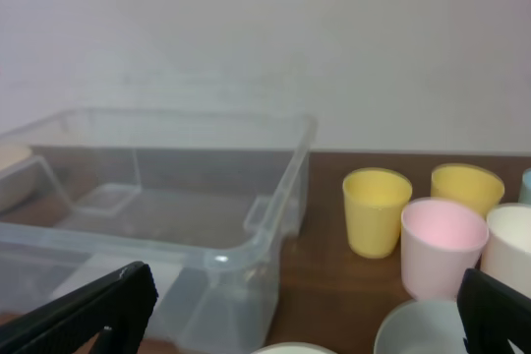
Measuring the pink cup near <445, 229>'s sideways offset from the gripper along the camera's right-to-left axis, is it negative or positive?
negative

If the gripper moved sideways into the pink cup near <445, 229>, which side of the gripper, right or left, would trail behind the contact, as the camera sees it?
left

